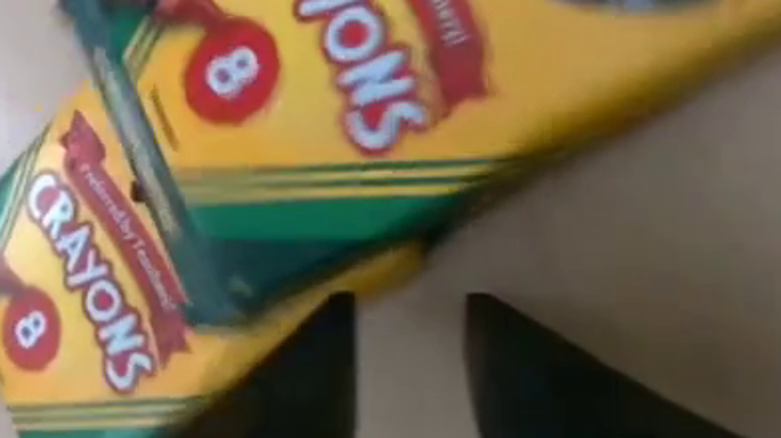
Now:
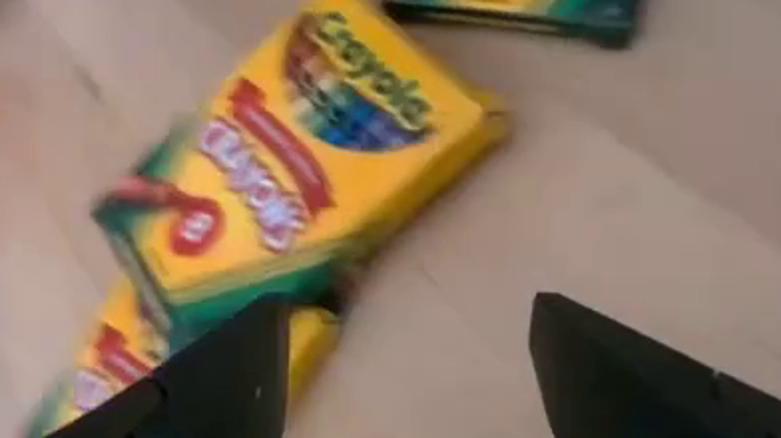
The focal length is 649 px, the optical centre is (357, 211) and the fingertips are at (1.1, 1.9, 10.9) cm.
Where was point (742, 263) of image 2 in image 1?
out of view
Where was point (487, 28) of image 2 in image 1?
out of view
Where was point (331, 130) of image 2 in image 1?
out of view
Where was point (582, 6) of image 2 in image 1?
out of view
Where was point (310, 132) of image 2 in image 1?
out of view
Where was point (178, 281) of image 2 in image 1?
[192, 163]
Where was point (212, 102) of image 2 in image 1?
out of view
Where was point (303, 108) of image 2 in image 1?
out of view
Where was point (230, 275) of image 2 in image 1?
[278, 175]
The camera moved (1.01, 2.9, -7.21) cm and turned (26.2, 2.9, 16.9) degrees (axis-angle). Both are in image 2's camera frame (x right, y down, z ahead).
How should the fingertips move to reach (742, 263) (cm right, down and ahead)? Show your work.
Match in image 1: out of view, so can't triangulate
Estimated depth ~ 13.9 cm
Right of the camera = (x - centre x) * depth / focal length = (742 - 357) * 13.9 / 649 = 8.2 cm
Down from the camera = (y - centre y) * depth / focal length = (263 - 211) * 13.9 / 649 = 1.1 cm
Offset = (right, down, depth) - fingertips = (8.2, 1.1, 13.9) - (1.1, 1.9, 10.9) = (7.1, -0.8, 3.0) cm
Is that point where the fingertips would close? no
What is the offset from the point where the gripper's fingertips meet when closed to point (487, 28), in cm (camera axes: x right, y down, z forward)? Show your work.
Match in image 1: out of view, so can't triangulate
Estimated depth ~ 18.3 cm
Right of the camera = (x - centre x) * depth / focal length = (487 - 357) * 18.3 / 649 = 3.7 cm
Down from the camera = (y - centre y) * depth / focal length = (28 - 211) * 18.3 / 649 = -5.2 cm
Offset = (right, down, depth) - fingertips = (3.7, -5.2, 18.3) - (1.1, 1.9, 10.9) = (2.6, -7.1, 7.4) cm
Is that point where the fingertips would close? no
